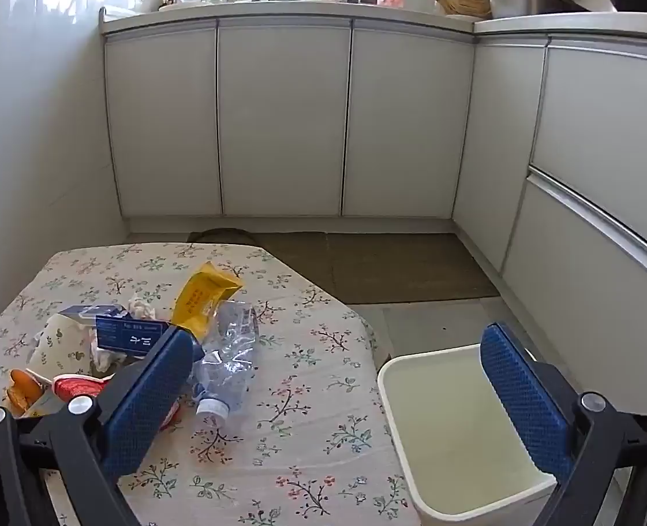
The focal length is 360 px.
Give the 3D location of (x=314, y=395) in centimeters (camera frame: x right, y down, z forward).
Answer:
(-1.1, 15.0, 38.3)

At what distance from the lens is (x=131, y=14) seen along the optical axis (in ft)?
3.04

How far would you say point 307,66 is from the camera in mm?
935

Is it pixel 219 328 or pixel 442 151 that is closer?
pixel 219 328

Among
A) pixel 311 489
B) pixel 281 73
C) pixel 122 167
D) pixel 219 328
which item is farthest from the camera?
pixel 122 167

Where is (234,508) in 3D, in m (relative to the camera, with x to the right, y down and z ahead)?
(-0.083, 0.226, 0.261)

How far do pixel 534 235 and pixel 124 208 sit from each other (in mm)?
1297

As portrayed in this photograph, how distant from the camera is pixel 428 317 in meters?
0.90

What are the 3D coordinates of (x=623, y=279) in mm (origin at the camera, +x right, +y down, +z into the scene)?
(514, 43, 453)

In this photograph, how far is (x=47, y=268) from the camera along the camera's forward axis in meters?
0.55

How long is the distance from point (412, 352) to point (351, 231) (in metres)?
0.57

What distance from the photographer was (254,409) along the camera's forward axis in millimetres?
364

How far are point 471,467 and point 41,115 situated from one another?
3.945ft

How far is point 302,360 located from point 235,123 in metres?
0.83

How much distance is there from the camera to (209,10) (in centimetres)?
80.8

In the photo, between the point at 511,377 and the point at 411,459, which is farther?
the point at 411,459

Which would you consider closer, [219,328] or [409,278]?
[219,328]

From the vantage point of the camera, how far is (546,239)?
0.69 m

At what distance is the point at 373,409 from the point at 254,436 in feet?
0.43

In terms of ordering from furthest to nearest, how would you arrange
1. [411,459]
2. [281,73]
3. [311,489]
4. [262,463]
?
[281,73] > [411,459] > [262,463] > [311,489]

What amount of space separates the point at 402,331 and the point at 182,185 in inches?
32.78

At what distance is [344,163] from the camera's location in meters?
1.11

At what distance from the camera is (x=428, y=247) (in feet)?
3.95
